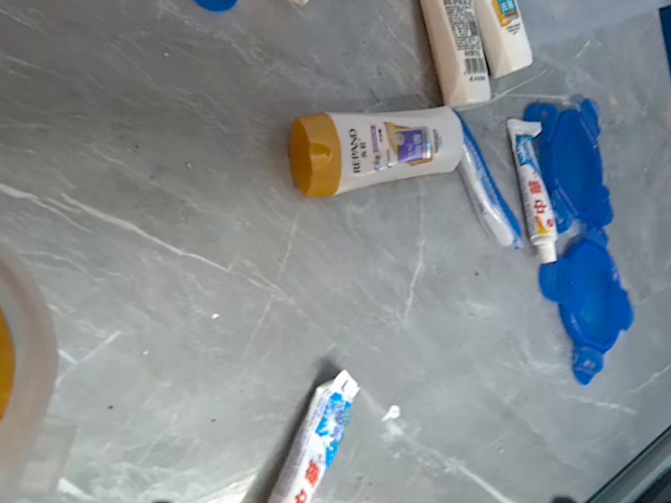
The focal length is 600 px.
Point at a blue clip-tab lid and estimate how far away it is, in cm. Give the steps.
Position in the image: (571, 158)
Endpoints: (560, 107), (577, 219)
Size in pixels = sqrt((577 - 560)**2 + (219 - 107)**2) = 113 px
True size ~ 8.7 cm
Distance from the camera = focal length * true size / size in pixels = 600 * 8.7 / 113 = 46.2 cm
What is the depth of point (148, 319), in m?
0.274
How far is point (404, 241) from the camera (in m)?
0.380
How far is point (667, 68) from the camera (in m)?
0.657
